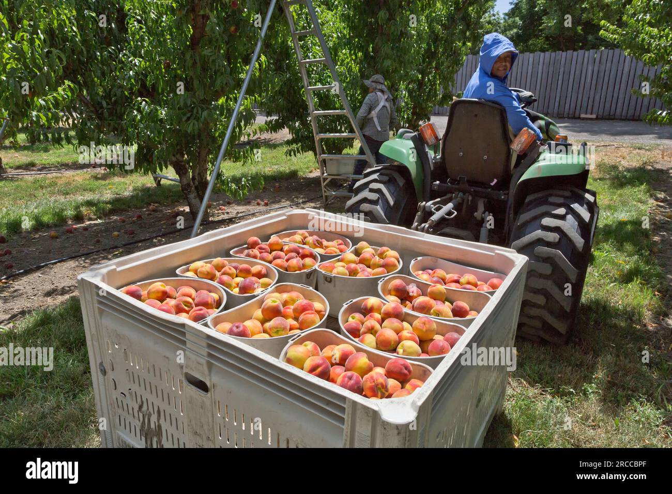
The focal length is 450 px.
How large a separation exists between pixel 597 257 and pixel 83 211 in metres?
6.67

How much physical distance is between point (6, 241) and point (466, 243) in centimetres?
543

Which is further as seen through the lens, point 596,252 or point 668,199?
point 668,199

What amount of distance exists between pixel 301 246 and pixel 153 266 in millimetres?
783

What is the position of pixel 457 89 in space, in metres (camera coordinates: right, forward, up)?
(5.73, 21.27, 7.46)

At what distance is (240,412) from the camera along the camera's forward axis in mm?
1396

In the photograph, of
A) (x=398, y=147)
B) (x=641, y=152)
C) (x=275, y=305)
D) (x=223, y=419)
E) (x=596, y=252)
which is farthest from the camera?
(x=641, y=152)

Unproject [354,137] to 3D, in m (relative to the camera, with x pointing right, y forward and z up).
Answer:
(0.27, 6.54, 1.59)

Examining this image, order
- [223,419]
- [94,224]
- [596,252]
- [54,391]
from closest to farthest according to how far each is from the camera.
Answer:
[223,419] → [54,391] → [596,252] → [94,224]

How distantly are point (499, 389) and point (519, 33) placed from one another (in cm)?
3288

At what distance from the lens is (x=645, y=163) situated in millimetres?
9844

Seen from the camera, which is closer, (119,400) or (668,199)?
(119,400)

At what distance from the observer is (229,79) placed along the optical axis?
5094mm

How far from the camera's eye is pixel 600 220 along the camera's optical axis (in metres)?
6.10

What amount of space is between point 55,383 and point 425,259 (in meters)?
2.42

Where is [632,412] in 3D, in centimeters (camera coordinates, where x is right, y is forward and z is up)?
(179, 272, -100)

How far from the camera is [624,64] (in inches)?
691

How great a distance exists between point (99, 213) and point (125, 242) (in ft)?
4.86

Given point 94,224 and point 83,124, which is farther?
point 94,224

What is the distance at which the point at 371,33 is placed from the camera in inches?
312

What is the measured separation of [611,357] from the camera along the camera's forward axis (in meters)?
3.16

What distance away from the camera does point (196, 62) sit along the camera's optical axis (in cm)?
509

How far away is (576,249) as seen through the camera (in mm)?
2971
